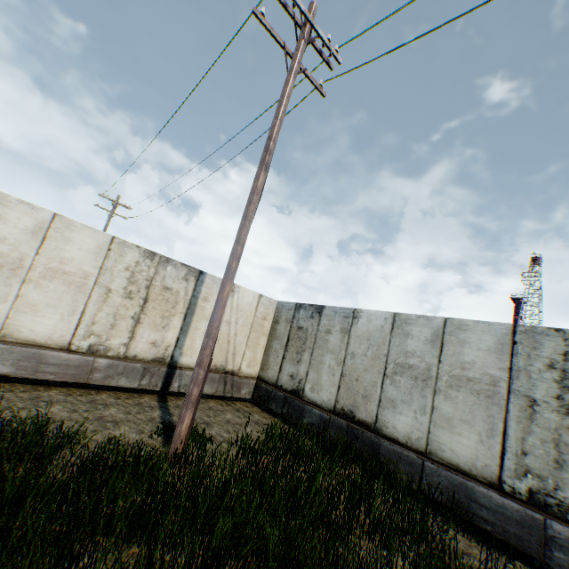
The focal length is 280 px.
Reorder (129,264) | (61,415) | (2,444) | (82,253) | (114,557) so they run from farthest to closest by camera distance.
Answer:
(129,264) → (82,253) → (61,415) → (2,444) → (114,557)

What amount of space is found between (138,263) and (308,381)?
5906mm

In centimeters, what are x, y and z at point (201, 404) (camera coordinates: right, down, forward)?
(-245, 353, 839)

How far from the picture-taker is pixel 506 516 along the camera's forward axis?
4727 millimetres

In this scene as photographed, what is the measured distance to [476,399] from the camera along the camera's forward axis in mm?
5551

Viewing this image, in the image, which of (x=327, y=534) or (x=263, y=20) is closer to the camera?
(x=327, y=534)

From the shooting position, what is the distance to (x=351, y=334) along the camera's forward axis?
8047mm

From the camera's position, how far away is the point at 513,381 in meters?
5.24

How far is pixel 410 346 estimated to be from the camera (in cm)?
679

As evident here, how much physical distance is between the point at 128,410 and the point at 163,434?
135cm

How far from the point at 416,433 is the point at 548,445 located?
7.05ft

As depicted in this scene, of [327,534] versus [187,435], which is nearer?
[327,534]

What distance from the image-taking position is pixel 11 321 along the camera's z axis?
238 inches

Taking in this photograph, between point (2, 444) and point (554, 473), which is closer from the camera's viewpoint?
point (2, 444)

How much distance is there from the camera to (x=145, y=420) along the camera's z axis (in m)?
6.09

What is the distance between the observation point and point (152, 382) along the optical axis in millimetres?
7910

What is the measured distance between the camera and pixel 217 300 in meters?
5.17

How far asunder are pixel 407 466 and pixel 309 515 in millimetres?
3275

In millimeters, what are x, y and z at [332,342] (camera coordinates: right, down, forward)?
(1411, 1727, 8438)

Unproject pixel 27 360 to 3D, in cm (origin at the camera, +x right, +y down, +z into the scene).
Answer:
(-560, 165, 619)

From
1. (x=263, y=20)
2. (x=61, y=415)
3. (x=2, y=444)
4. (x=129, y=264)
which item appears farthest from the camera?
(x=129, y=264)

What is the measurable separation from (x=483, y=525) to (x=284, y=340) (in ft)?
21.3

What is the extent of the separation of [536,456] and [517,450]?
0.80 feet
